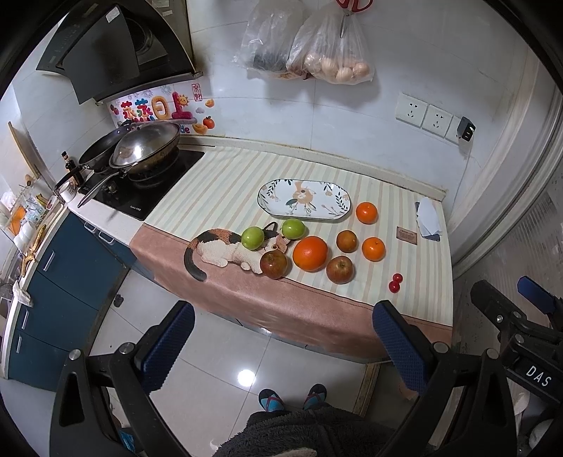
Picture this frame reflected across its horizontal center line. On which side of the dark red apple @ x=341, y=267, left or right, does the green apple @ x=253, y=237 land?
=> Left
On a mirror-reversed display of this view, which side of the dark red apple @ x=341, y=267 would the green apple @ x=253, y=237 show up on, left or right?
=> Right
